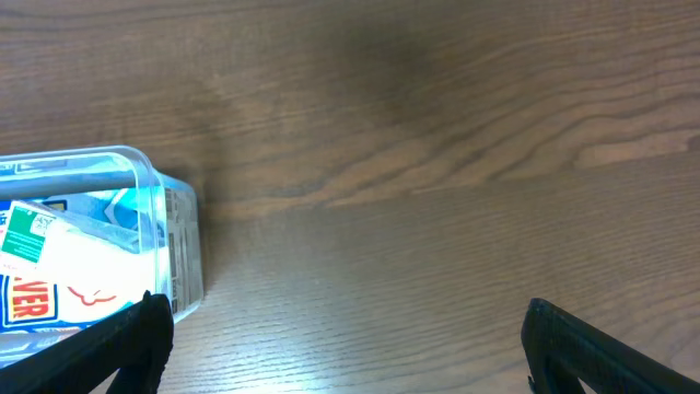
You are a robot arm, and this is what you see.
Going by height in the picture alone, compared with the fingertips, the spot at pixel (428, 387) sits lower.
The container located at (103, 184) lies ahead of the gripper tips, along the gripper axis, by 179 millimeters.
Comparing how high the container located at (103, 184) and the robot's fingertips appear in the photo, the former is higher.
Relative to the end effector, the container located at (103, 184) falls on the left.
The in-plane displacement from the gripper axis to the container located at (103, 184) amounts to 190 millimeters left and 34 millimeters down.
